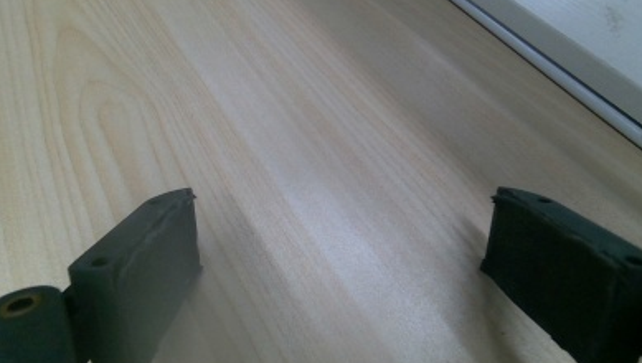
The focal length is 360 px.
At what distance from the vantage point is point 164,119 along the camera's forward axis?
0.410ft

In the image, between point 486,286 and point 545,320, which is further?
point 486,286

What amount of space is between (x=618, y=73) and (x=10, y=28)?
229mm

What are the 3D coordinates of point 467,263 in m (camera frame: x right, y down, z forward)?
(0.041, 0.023, 0.101)

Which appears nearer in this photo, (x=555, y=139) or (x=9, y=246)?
(x=9, y=246)

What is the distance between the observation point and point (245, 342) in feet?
0.296

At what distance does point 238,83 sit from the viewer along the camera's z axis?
0.438ft

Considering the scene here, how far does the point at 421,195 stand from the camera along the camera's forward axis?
0.112 metres

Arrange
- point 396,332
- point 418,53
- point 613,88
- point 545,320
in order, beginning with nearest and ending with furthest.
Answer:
point 545,320 < point 396,332 < point 613,88 < point 418,53

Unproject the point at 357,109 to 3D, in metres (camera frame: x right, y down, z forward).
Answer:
(0.013, -0.025, 0.128)

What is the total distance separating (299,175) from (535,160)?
0.077m

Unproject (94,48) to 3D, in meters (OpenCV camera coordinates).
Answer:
(-0.092, -0.054, 0.142)

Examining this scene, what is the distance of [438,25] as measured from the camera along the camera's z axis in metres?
0.151

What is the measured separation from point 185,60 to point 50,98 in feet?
0.167

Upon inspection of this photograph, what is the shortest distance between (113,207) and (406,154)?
0.310 feet

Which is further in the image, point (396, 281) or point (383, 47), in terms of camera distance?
point (383, 47)

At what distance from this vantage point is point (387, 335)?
0.092 meters

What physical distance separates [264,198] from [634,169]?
0.388ft

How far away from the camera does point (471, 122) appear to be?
126 mm

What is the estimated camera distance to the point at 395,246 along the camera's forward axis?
103 millimetres

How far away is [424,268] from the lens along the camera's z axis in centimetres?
10.0

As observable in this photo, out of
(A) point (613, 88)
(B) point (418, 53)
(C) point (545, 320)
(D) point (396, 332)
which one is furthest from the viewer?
(B) point (418, 53)

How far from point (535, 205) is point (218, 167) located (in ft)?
0.288
